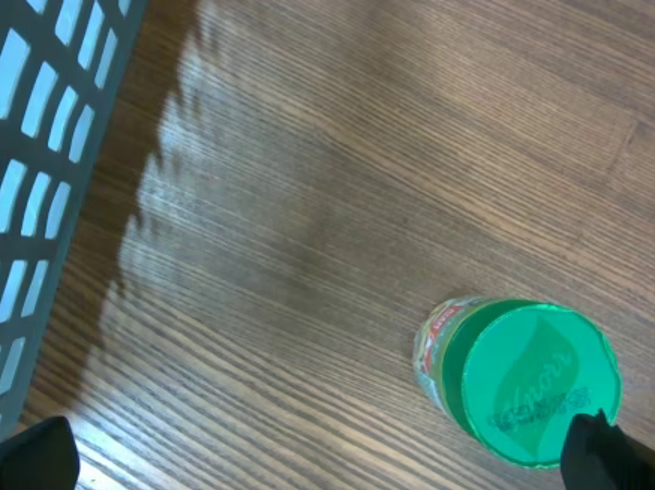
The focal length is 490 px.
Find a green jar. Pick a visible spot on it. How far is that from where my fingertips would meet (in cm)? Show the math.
Where the fingertips would meet: pixel (316, 443), depth ≈ 9.5 cm
Green jar: pixel (516, 361), depth ≈ 19.1 cm
Ahead = object depth - fingertip depth = 19.1 - 9.5 = 9.6 cm
Right of the fingertips ≈ 7.8 cm
Down from the fingertips ≈ 0.2 cm
Distance = √(ahead² + right² + down²) = √(9.6² + 7.8² + 0.2²) = 12.4 cm
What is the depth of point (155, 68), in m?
0.274
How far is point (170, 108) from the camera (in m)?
0.274
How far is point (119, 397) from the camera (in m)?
0.269
